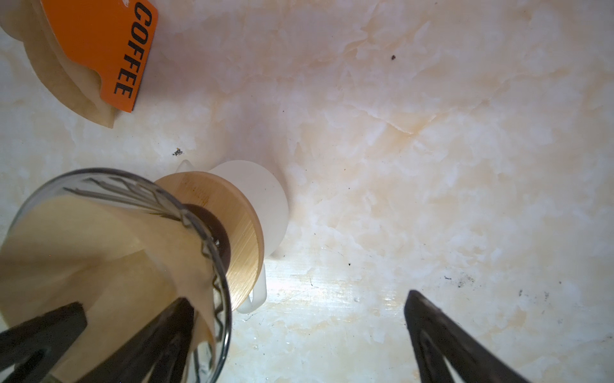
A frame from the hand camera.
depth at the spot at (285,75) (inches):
8.8
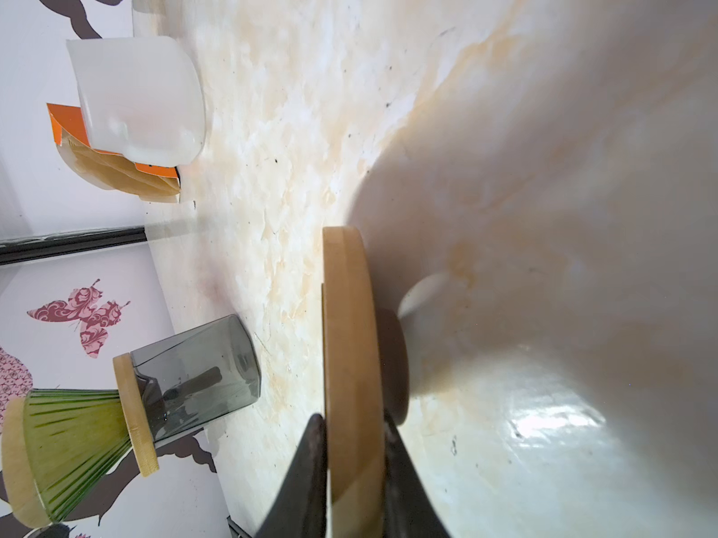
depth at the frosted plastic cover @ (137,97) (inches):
9.1
